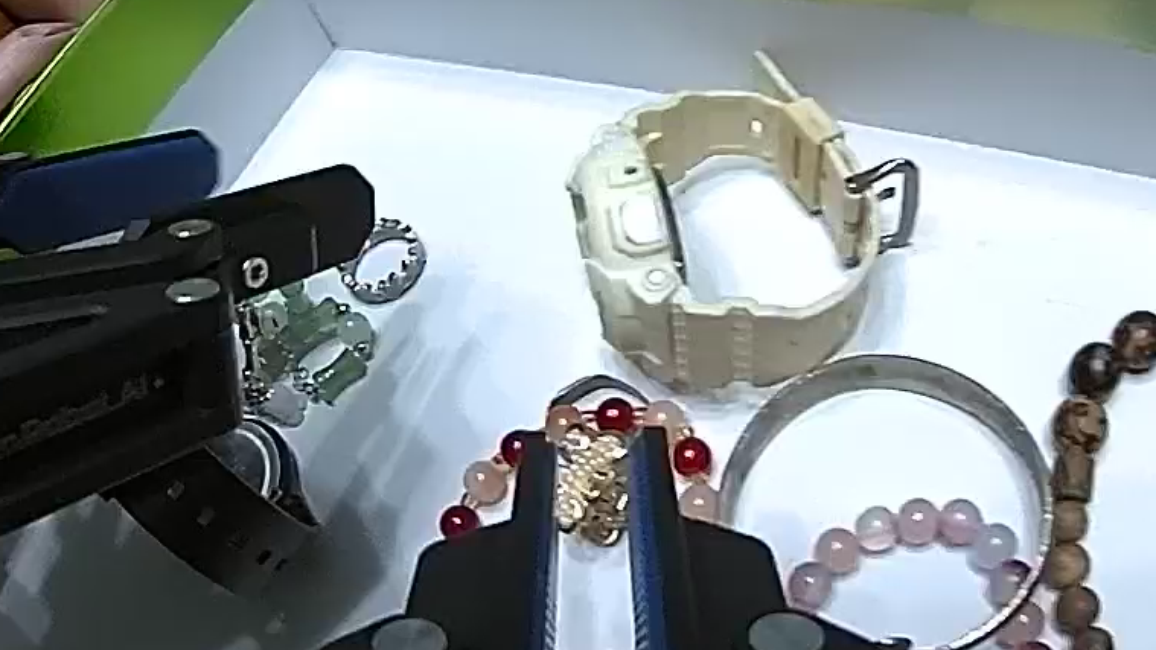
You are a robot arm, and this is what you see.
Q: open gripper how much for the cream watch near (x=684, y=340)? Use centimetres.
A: Around 6.0 cm
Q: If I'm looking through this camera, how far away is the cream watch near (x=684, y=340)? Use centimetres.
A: Around 16.7 cm
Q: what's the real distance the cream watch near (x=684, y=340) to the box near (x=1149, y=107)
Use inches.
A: Around 4.2 in
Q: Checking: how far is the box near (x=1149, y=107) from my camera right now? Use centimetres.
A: Around 16.7 cm
